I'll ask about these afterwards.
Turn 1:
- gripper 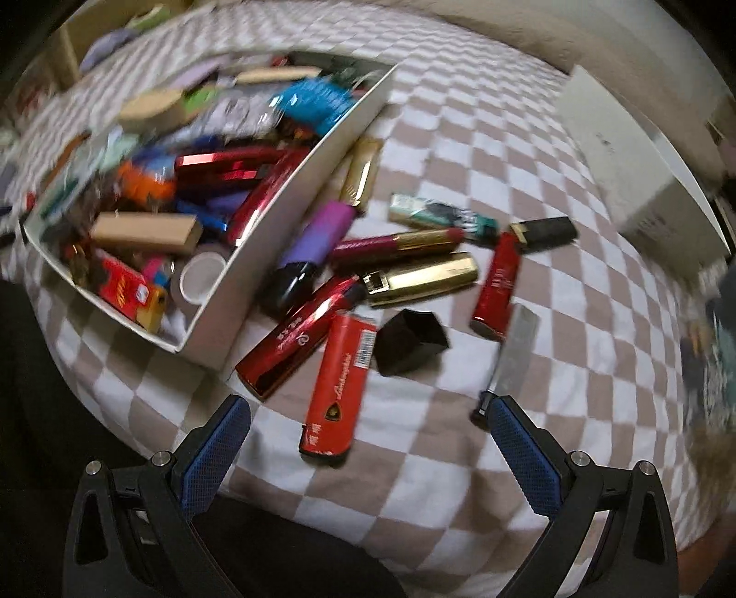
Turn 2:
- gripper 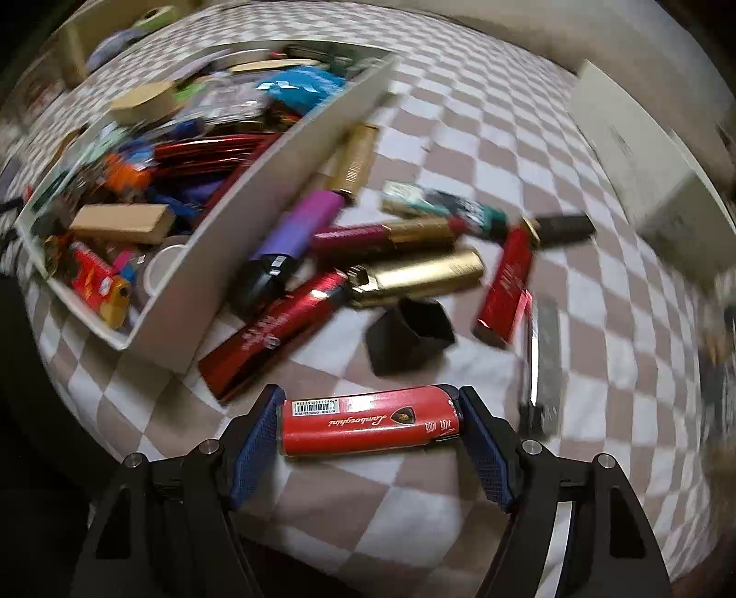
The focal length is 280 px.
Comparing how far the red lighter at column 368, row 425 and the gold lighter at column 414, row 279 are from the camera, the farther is the gold lighter.
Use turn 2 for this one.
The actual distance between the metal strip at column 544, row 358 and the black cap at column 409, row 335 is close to 79 millimeters.
